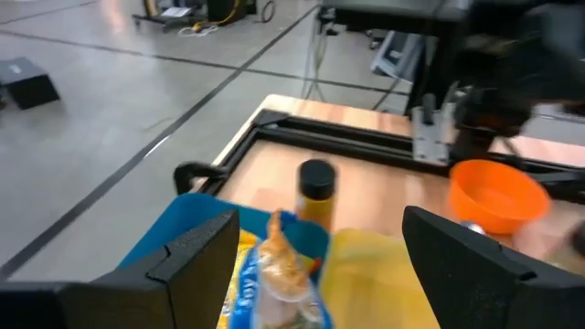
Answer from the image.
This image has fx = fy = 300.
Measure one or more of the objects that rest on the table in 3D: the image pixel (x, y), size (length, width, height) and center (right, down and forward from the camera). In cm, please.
1. bottle with black cap: [316, 177], [4.8, 3.9, 11.5], [2.5, 5.6, 35.0] cm

